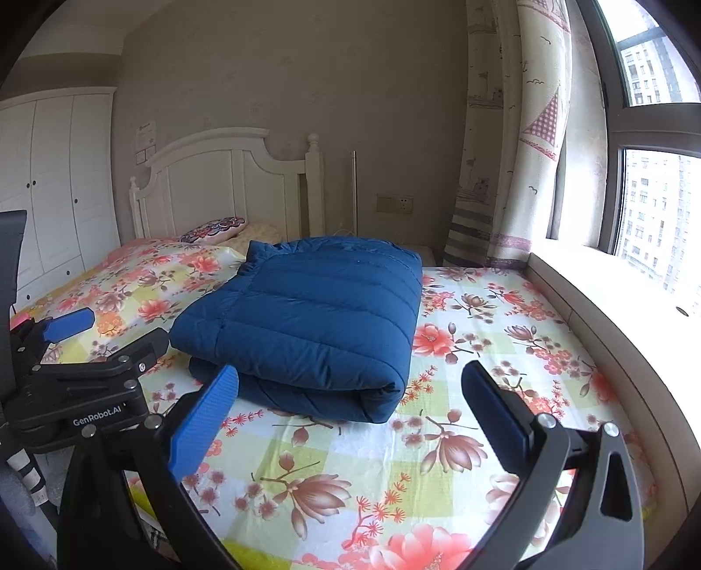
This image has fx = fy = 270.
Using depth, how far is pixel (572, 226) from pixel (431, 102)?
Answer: Approx. 818 millimeters.
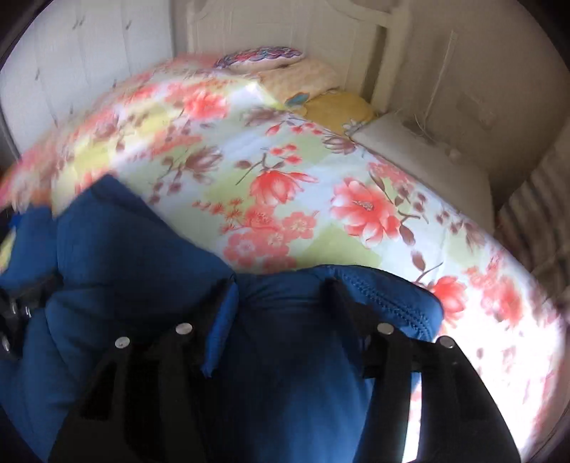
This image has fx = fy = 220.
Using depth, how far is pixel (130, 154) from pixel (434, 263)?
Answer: Approx. 397 millimeters.
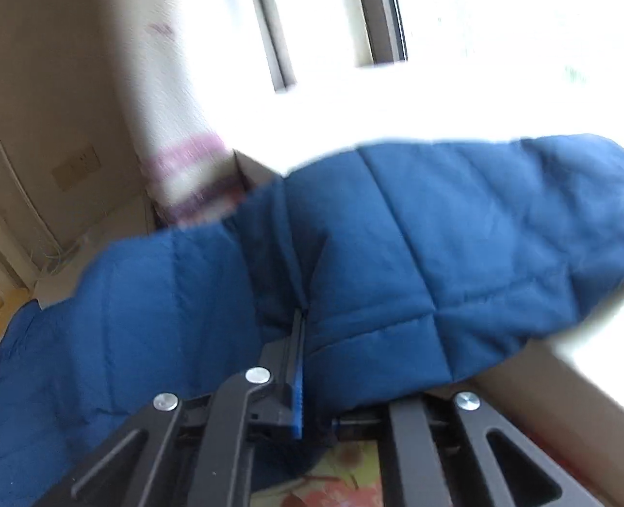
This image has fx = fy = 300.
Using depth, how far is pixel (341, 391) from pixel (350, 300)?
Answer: Approx. 26 millimeters.
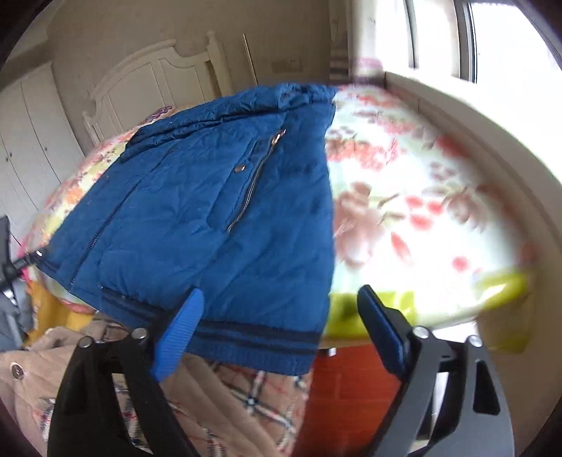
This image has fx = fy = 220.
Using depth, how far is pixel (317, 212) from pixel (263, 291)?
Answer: Approx. 69 millimeters.
